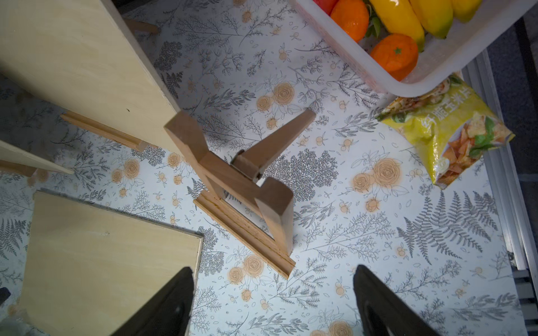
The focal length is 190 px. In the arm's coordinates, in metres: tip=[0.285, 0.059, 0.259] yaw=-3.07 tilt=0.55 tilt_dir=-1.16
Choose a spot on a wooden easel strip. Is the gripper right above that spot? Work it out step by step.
Wooden easel strip: pixel (225, 215)
Going straight down, the gripper lands at: (299, 208)
Error right in the image ≈ -0.119 m
Error up in the image ≈ -0.009 m
Image right, in the arm's axes = (cos(yaw), sin(yaw)) = (cos(-3.07), sin(-3.07)) = (-0.997, -0.072)
Image up, in the arm's axes = (-sin(yaw), cos(yaw)) = (0.072, -0.997)
Move = error right × image right + error up × image up = -0.119 × (-0.997, -0.072) + (-0.009) × (0.072, -0.997) = (0.118, 0.018) m
Goal = tip + move = (0.285, 0.059) + (0.118, 0.018) = (0.403, 0.077) m
Distance to move = √(0.118² + 0.018²) = 0.119 m
Lined up (within 0.02 m)? 0.119 ≥ 0.02, so no
